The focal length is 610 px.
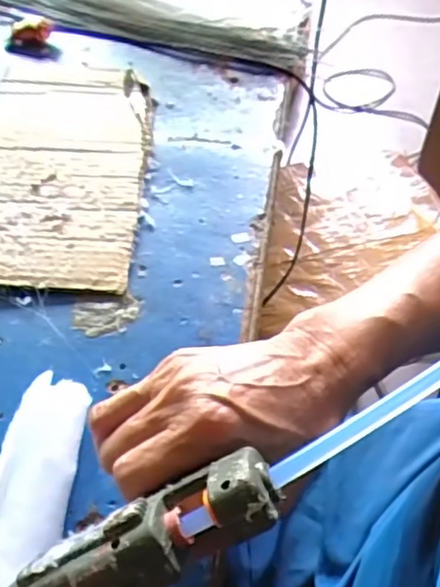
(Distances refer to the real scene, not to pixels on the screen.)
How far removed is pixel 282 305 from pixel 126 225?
0.300 meters

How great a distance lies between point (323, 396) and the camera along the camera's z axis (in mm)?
258

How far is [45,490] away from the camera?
0.279 m

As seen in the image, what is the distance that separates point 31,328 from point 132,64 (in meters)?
0.323

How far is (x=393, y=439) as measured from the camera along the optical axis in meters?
0.369

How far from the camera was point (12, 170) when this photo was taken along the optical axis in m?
0.474

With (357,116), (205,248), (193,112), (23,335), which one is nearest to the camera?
(23,335)

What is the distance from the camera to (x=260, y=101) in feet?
1.818

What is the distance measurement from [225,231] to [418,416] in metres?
0.182

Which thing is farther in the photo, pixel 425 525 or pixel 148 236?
pixel 148 236

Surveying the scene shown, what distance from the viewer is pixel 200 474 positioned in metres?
0.221

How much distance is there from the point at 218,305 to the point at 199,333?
0.086 feet

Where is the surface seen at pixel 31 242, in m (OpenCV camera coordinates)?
(-0.126, -0.033, 0.418)

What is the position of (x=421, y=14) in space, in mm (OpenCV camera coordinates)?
(659, -901, 2053)

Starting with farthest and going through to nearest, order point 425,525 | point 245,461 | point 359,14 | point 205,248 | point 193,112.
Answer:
point 359,14 → point 193,112 → point 205,248 → point 425,525 → point 245,461

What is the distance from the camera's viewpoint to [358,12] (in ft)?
6.584

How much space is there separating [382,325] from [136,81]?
0.384 metres

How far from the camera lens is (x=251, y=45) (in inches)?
23.90

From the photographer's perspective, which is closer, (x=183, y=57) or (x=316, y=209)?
(x=183, y=57)

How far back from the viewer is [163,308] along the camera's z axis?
0.384 metres

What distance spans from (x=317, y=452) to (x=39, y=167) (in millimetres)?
348

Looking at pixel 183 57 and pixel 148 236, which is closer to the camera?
pixel 148 236

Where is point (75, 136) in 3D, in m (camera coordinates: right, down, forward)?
(-0.114, -0.123, 0.502)
